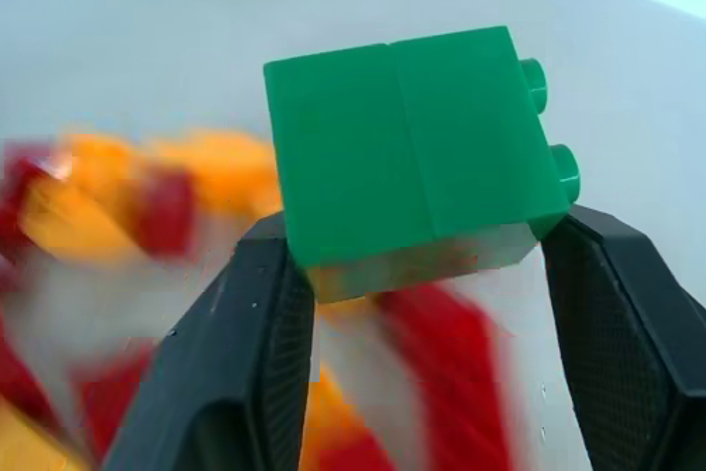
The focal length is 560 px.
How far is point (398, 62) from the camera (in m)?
0.086
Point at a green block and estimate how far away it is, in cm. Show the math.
Pixel: (420, 172)
Endpoints: (281, 184), (545, 140)
Span in the image = sqrt((545 - 281)^2 + (184 - 140)^2) = 268 px
True span ≈ 3.9 cm
Depth = focal length * true span / span in the image = 560 * 3.9 / 268 = 8.1 cm
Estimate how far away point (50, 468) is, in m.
0.144
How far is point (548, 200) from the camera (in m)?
0.078
